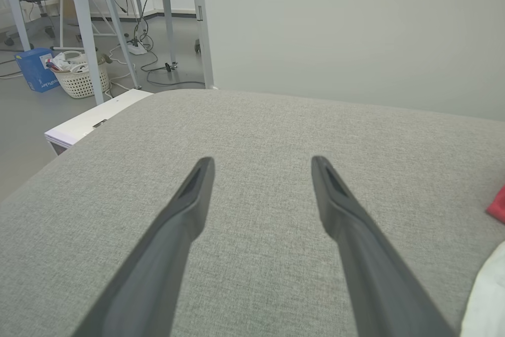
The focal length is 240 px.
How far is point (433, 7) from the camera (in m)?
0.461
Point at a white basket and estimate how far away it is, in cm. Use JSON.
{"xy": [75, 82], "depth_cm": 115.8}
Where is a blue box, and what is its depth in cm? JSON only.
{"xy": [30, 59], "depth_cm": 117.9}
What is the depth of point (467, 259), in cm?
17.6
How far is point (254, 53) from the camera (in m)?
0.630
